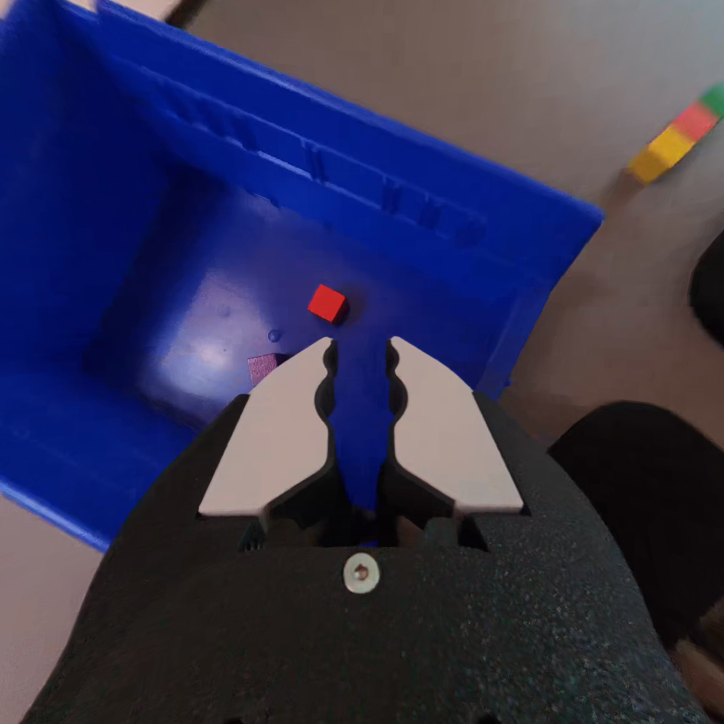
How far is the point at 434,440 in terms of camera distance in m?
0.078

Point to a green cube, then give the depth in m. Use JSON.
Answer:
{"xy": [714, 100], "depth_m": 0.196}

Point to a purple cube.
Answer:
[263,366]

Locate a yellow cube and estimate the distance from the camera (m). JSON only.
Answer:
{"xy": [662, 154], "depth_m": 0.196}

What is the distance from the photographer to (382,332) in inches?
8.73

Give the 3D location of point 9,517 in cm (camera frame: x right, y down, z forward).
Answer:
(-27.7, 12.2, 23.9)

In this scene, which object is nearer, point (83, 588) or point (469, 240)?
point (469, 240)

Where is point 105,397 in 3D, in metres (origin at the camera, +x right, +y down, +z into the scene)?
(-0.184, 0.025, 0.218)

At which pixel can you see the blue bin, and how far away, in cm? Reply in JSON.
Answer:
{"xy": [117, 203], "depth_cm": 21.1}

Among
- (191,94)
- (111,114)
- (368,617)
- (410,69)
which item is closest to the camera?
(368,617)

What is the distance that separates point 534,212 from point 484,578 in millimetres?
139

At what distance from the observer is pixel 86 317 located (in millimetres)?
224

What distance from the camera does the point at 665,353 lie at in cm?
21.0

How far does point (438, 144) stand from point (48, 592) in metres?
0.399

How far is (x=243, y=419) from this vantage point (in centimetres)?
8.6

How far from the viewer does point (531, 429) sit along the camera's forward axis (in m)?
0.215

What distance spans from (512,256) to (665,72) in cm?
21.2

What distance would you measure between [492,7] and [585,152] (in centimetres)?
13.2

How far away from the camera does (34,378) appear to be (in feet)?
0.659

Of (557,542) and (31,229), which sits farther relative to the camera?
(31,229)

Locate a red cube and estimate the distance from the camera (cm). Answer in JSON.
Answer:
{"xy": [695, 121], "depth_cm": 19.6}

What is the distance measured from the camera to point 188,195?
0.235 metres
